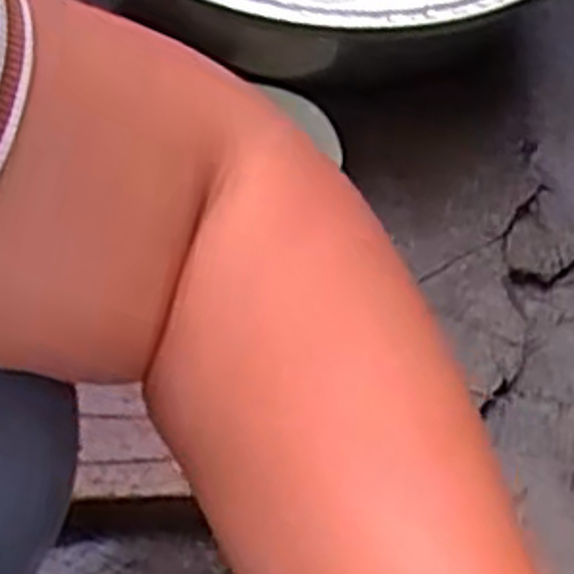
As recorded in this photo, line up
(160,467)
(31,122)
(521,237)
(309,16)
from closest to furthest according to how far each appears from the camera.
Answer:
(31,122), (160,467), (309,16), (521,237)

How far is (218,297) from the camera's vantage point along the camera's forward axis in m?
0.320

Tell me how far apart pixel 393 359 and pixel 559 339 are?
52.5 cm

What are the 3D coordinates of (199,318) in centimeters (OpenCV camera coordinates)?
(-2.5, 0.9, 32.0)

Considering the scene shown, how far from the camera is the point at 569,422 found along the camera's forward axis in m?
0.781

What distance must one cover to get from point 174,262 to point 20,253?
0.046 meters

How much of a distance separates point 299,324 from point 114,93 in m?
0.084

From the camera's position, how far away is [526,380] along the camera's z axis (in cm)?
79.4

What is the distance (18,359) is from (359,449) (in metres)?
0.098

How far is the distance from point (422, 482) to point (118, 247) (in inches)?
4.18

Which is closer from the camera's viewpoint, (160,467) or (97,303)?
(97,303)

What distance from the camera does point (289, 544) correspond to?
302 millimetres

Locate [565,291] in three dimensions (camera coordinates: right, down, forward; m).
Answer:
(0.216, 0.004, 0.832)

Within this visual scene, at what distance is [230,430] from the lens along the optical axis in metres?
0.315

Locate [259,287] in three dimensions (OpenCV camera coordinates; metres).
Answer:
(-0.008, 0.000, 0.320)

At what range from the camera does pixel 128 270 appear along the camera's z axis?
0.312m

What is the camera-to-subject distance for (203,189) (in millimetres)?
325

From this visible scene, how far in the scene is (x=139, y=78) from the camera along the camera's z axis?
32.1 centimetres

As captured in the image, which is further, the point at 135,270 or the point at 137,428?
the point at 137,428

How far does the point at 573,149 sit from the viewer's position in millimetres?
882

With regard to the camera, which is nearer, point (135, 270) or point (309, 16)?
point (135, 270)

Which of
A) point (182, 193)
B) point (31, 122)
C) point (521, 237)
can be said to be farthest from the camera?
point (521, 237)

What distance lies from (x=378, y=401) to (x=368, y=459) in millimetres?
18
